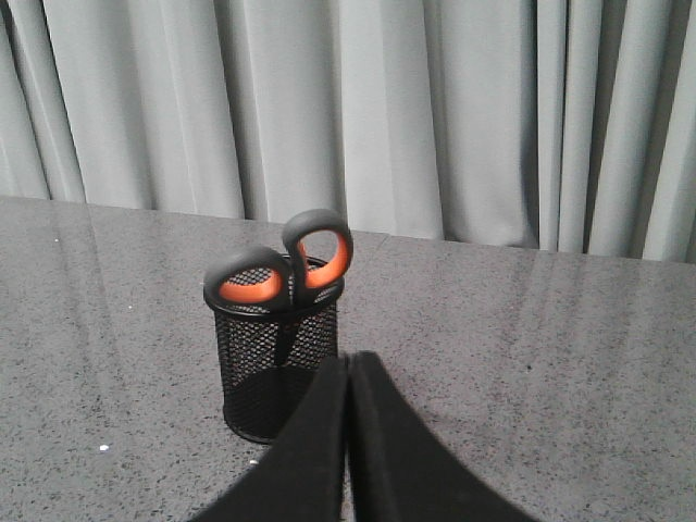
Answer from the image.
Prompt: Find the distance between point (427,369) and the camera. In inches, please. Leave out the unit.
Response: 16.4

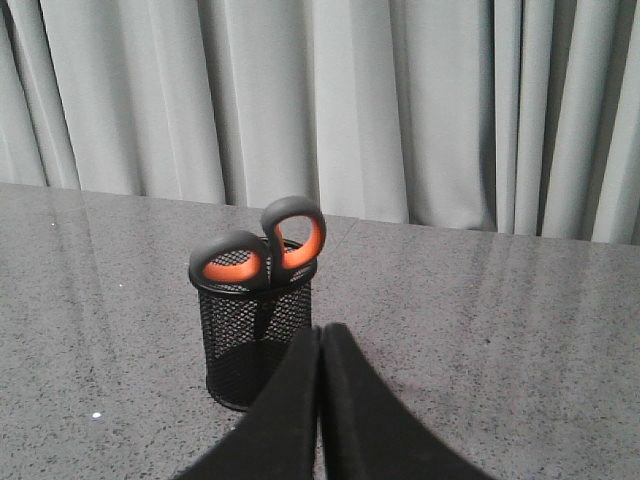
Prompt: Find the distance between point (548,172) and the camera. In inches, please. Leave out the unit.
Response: 24.5

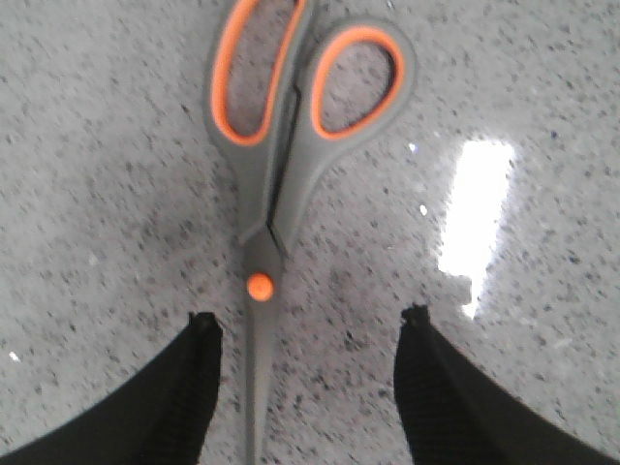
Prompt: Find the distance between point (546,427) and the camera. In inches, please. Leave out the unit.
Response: 2.9

